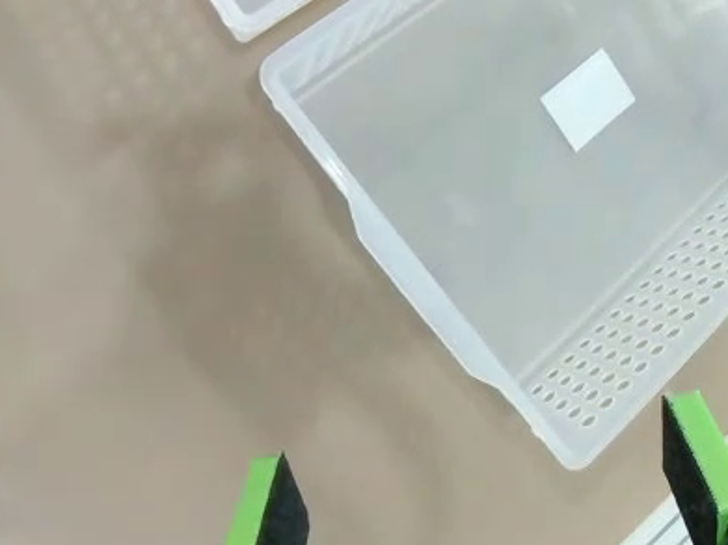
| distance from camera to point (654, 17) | 34 centimeters |
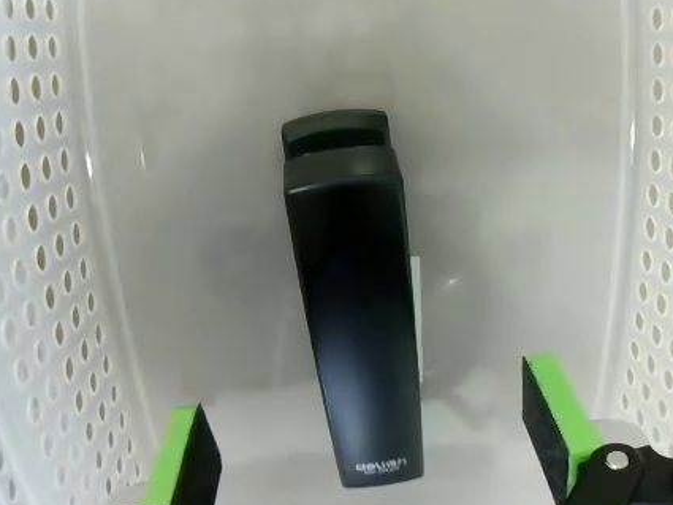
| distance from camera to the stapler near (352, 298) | 14 centimeters |
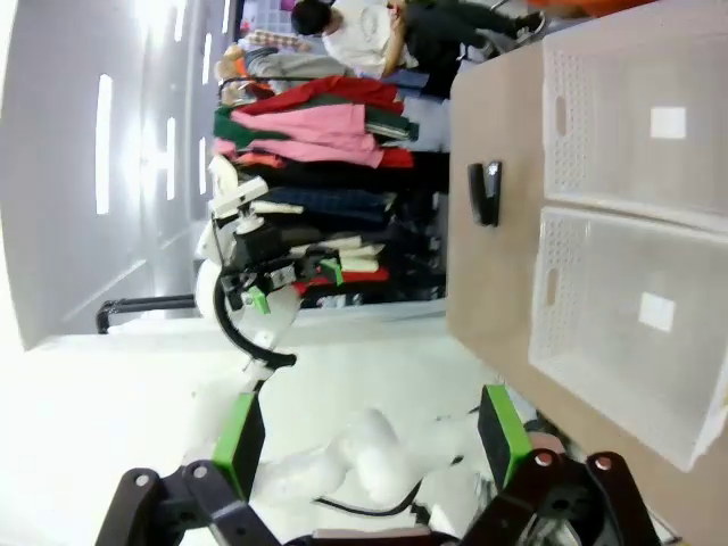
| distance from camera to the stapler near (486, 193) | 70 centimeters |
